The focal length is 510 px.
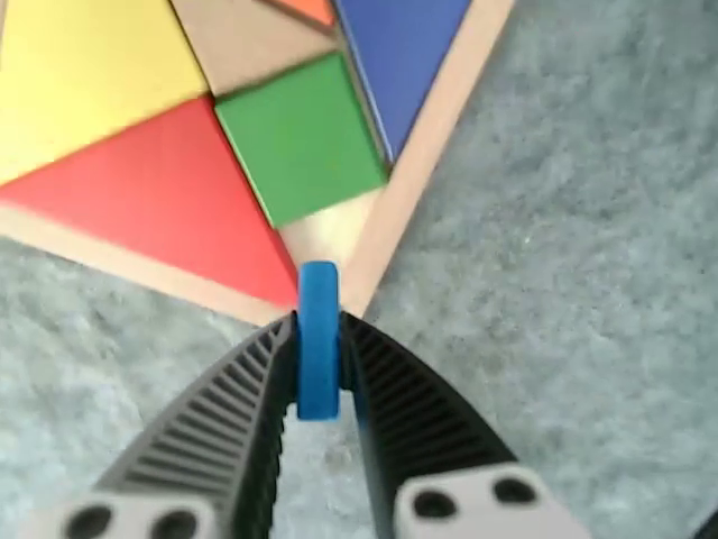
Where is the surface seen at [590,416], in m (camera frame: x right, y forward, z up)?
(0.081, 0.177, -0.049)

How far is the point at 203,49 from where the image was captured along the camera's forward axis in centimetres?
12.3

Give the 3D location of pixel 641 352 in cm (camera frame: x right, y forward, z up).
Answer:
(9.2, 16.5, -2.5)

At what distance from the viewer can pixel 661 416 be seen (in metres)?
0.18

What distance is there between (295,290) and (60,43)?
84 mm

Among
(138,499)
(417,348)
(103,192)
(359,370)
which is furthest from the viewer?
(417,348)

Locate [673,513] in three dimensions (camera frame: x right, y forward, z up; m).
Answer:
(0.124, 0.198, -0.094)

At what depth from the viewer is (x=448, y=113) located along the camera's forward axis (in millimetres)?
128

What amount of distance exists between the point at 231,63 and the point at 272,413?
85 mm

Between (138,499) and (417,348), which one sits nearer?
(138,499)

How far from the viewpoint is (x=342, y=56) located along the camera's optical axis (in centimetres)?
12.4

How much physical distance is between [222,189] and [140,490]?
80mm

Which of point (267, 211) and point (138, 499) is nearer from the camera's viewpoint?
point (138, 499)

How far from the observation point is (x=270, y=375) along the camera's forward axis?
102mm

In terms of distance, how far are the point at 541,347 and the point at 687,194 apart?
6.1 centimetres

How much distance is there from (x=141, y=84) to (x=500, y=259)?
0.353 ft

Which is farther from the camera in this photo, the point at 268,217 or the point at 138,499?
the point at 268,217

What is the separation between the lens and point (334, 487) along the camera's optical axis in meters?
0.19

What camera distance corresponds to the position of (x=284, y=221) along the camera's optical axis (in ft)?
0.45

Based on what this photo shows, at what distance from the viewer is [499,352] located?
6.52 inches

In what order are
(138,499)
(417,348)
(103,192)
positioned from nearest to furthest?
(138,499), (103,192), (417,348)

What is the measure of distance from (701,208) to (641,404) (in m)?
0.07

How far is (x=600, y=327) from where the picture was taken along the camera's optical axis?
0.529ft
